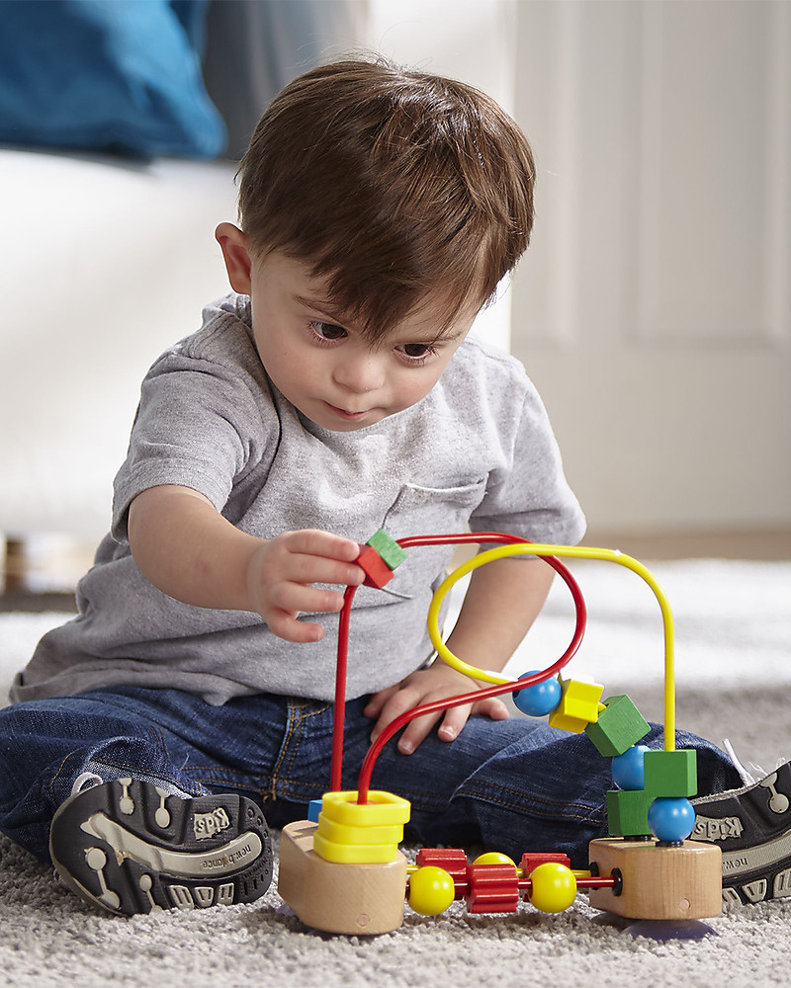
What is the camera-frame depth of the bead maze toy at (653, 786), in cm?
162.9
